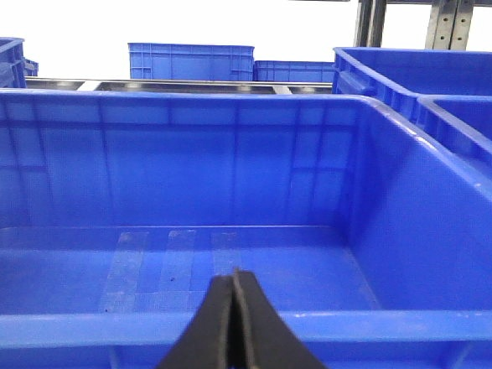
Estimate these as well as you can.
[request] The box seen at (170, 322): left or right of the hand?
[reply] I'd say left.
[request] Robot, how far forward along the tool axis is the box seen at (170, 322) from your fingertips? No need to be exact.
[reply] Something like 0.02 meters.
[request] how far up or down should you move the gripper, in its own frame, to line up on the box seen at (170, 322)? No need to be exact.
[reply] Move the gripper 0.02 meters down.
